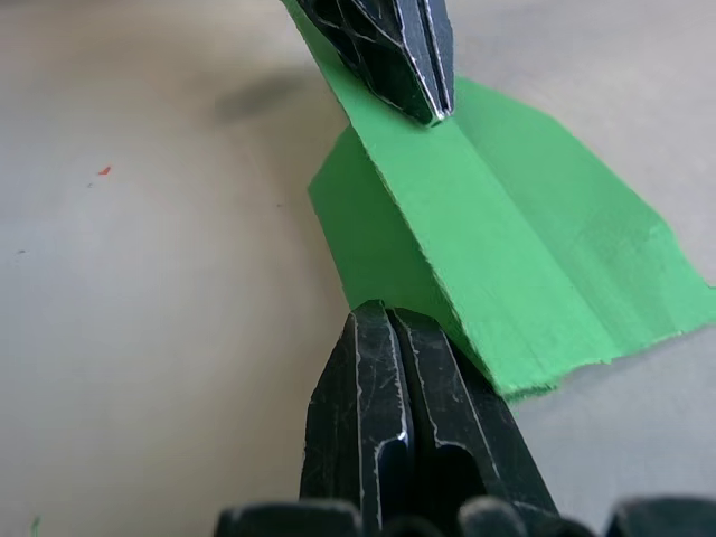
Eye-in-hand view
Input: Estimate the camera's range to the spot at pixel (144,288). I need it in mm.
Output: 112 mm
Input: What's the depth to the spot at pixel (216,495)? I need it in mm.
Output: 85 mm
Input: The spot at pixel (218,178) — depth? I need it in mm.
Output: 129 mm
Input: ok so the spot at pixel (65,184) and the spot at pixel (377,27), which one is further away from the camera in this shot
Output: the spot at pixel (65,184)
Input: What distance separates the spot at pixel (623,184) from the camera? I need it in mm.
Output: 115 mm
